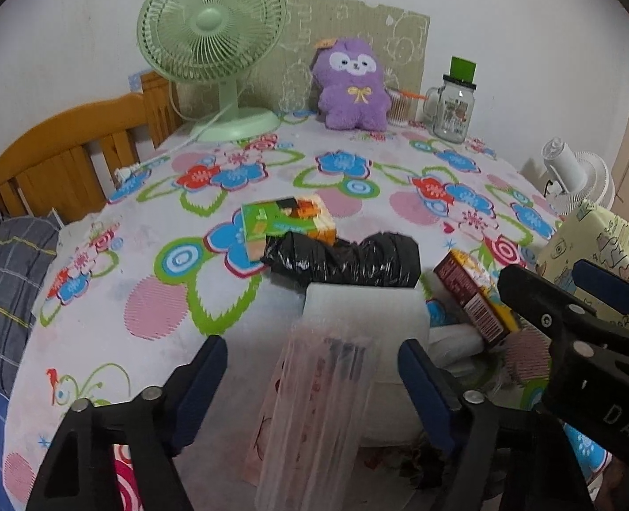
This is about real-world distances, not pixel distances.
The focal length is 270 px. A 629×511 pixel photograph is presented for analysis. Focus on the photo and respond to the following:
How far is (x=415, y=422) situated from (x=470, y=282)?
9.3 centimetres

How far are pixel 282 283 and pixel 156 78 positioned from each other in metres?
0.539

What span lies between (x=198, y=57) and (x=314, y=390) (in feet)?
1.345

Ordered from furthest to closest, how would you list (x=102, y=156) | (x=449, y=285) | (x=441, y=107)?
(x=102, y=156) → (x=441, y=107) → (x=449, y=285)

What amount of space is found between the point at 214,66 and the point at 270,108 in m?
0.263

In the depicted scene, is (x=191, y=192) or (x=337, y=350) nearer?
(x=337, y=350)

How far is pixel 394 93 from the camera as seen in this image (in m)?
0.476

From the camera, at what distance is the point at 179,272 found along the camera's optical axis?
20.3 cm

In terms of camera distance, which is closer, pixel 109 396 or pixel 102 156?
pixel 109 396

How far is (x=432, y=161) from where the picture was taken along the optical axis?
38.5 centimetres

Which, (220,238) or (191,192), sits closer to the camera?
(220,238)

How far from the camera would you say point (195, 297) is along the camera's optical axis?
18.6 cm

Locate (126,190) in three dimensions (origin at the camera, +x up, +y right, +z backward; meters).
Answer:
(0.092, -0.256, -0.300)

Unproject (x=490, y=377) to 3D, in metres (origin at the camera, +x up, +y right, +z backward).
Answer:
(-0.082, 0.123, -0.145)

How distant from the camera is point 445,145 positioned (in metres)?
0.458

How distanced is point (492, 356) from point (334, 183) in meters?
0.245

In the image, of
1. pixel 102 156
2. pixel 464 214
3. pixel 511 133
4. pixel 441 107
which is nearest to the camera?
pixel 464 214

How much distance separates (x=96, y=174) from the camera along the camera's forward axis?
0.559m

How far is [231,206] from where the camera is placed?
0.270m

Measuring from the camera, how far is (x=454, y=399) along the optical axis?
6.7 cm

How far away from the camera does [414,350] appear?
0.313ft

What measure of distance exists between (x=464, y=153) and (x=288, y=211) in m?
0.414

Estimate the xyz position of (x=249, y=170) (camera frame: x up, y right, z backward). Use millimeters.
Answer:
(109, -83, -331)
